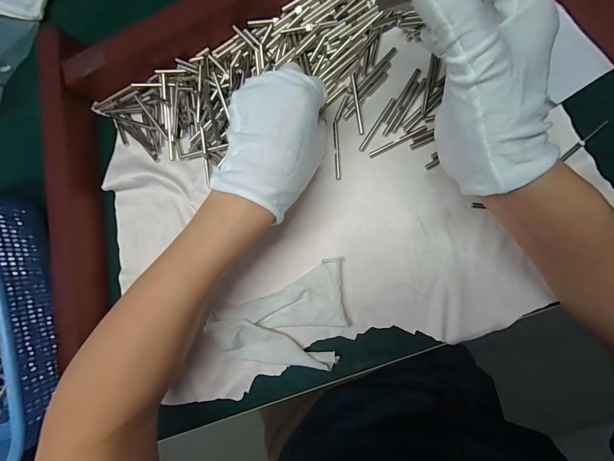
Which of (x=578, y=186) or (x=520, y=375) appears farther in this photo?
(x=520, y=375)

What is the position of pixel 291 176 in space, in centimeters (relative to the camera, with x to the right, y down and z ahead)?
(-1.1, -3.8, 20.6)

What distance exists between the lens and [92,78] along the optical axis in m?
0.302

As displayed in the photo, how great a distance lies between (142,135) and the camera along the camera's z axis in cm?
32.1

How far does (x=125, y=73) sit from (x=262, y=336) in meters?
0.294

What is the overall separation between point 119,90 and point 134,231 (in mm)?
151

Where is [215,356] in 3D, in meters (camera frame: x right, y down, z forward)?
(-0.089, 0.123, 0.288)

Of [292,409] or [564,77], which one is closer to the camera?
[564,77]

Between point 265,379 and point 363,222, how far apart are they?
17.6 cm

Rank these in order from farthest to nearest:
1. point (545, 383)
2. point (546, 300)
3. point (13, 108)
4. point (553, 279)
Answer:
point (13, 108)
point (545, 383)
point (546, 300)
point (553, 279)

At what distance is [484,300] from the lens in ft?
0.777

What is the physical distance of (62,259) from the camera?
0.977ft

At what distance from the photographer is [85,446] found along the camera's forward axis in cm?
18.1

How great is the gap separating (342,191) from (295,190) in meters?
0.070

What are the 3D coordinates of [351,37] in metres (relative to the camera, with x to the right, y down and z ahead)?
(0.041, -0.175, 0.268)

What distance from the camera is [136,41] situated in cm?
28.0

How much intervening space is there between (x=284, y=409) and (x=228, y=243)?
380mm

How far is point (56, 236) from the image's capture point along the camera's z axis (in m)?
0.297

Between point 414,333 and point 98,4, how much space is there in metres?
0.494

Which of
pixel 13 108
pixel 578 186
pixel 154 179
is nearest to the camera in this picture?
pixel 578 186

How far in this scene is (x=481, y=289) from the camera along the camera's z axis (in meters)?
0.238

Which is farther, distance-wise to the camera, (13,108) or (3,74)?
(13,108)

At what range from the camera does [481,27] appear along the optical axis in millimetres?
125
